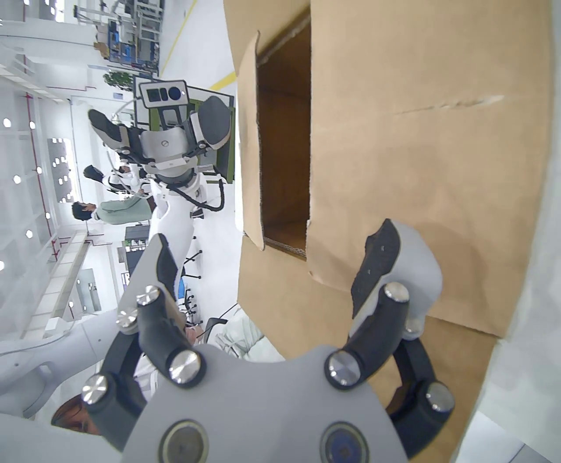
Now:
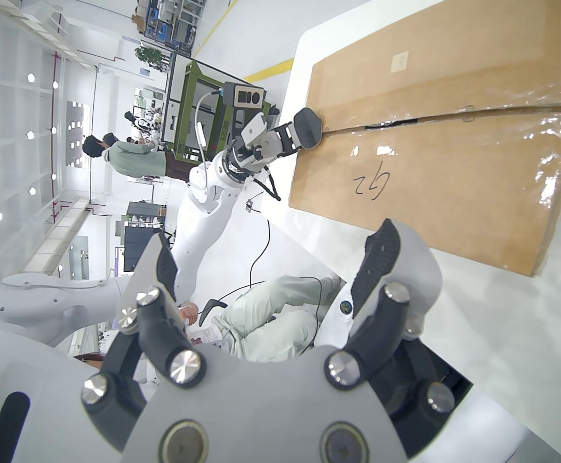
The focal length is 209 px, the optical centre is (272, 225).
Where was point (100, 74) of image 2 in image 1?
[74, 106]
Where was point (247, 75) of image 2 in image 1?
[214, 83]
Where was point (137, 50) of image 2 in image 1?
[106, 76]
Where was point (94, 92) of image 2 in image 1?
[72, 124]
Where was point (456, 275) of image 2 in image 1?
hidden
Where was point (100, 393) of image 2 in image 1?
on the gripper
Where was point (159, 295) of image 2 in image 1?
on the gripper
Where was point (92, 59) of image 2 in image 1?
[63, 93]
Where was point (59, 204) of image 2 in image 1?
[58, 242]
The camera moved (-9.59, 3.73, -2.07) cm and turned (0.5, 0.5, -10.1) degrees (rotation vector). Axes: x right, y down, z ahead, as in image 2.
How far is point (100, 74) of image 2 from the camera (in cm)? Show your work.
Same point in image 1: (74, 106)
Lens distortion: too large to triangulate
Depth by eye ~ 502.3 cm
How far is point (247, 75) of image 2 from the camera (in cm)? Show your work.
Same point in image 1: (214, 83)
Lens distortion: too large to triangulate
Depth by eye ~ 257.6 cm
